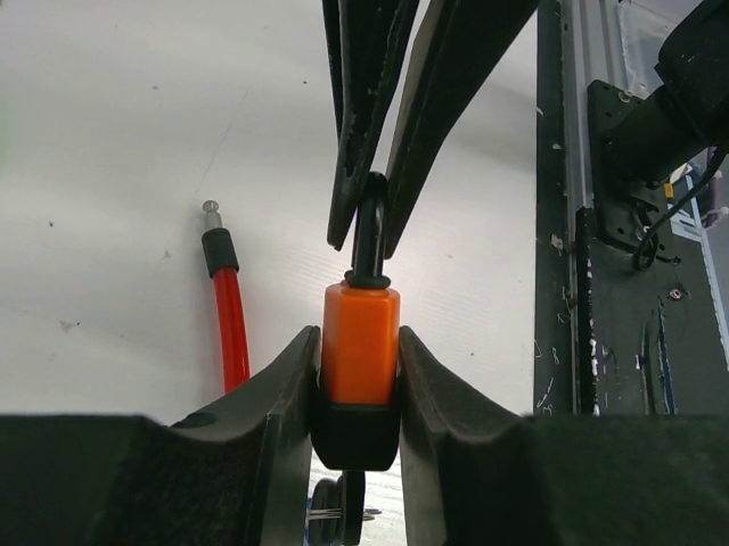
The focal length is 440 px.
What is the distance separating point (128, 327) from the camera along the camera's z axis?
0.227 m

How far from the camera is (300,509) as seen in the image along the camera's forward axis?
93 mm

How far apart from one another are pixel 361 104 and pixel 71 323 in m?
0.202

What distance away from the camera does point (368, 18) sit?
0.280ft

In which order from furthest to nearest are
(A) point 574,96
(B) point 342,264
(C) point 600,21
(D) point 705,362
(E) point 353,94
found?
(C) point 600,21
(A) point 574,96
(D) point 705,362
(B) point 342,264
(E) point 353,94

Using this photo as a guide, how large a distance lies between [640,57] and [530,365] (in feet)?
1.445

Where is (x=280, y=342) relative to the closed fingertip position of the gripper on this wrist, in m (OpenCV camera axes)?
(-0.045, 0.017, 0.098)

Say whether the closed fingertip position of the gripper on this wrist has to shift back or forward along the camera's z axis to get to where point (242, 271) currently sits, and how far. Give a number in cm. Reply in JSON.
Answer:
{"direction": "forward", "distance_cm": 10.9}

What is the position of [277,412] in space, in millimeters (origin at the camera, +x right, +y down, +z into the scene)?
(-16, 23, 77)

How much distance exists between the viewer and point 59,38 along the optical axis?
0.292m

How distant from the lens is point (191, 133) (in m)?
0.290

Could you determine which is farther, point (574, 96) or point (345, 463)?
point (574, 96)

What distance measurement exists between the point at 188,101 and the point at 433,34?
26.3 centimetres

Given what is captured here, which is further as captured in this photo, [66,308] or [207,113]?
[207,113]

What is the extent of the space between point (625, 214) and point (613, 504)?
15.61 inches

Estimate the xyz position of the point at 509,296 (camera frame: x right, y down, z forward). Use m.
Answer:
(0.099, 0.012, 0.308)

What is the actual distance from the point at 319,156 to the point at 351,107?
0.222m

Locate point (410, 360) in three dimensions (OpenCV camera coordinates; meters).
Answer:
(0.011, 0.020, 0.109)

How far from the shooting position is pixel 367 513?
22.1 cm

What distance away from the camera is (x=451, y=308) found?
0.952 feet

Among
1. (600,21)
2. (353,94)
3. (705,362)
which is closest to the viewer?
(353,94)

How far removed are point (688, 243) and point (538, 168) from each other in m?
0.146

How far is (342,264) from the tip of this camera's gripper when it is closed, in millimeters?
134

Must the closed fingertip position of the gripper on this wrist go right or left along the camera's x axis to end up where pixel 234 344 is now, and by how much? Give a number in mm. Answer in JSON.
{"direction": "left", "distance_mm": 65}

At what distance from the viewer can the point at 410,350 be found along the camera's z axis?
0.116m

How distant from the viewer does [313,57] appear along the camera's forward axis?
35.4cm

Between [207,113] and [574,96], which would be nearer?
[207,113]
